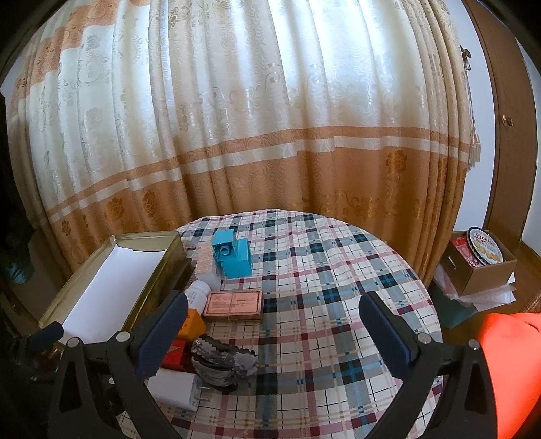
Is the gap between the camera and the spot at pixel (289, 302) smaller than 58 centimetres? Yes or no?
Yes
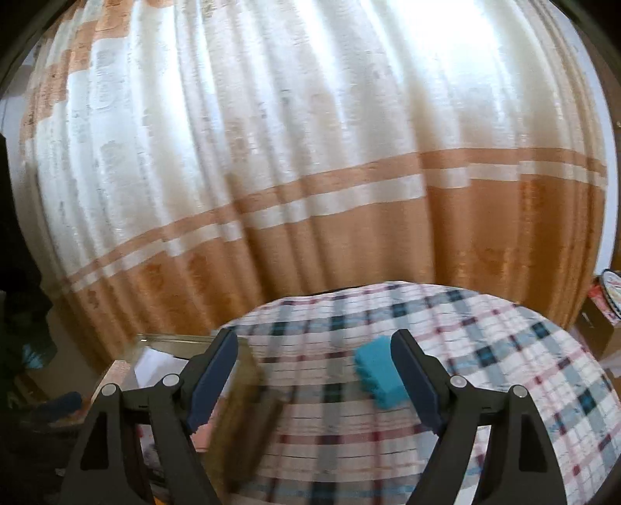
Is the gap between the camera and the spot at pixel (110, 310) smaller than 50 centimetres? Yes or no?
No
